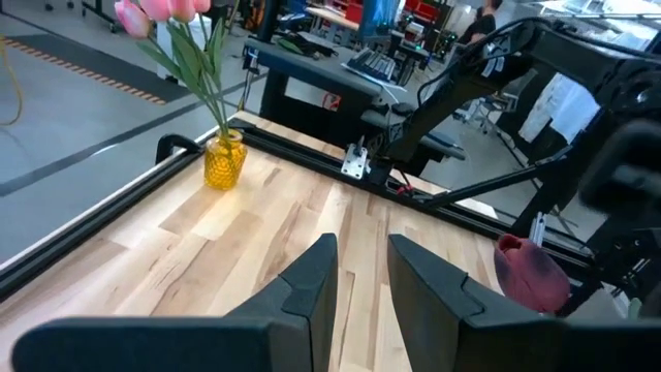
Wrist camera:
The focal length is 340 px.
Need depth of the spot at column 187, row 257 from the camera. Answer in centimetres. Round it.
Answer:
46 cm
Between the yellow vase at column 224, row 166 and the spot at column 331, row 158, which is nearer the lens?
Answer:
the yellow vase at column 224, row 166
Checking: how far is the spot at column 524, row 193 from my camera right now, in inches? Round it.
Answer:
148 in
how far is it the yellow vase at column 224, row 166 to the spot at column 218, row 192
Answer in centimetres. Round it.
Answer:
5 cm
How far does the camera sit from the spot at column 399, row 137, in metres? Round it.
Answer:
0.69 m
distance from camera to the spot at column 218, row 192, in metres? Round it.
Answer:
0.61 m
